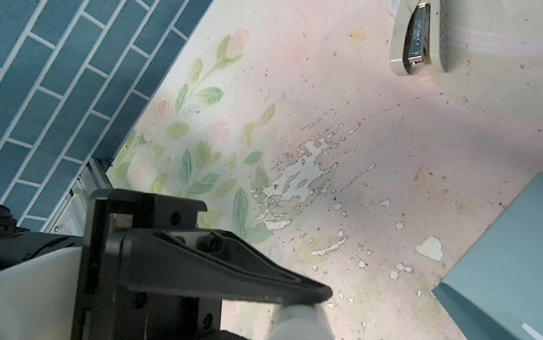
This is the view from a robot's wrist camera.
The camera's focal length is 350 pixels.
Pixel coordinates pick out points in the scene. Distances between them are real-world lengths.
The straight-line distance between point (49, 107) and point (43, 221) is 0.216 m.
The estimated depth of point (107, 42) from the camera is 0.580 m.
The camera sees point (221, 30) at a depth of 0.542 m.
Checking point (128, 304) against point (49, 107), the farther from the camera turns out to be point (49, 107).
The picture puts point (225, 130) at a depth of 0.472 m.
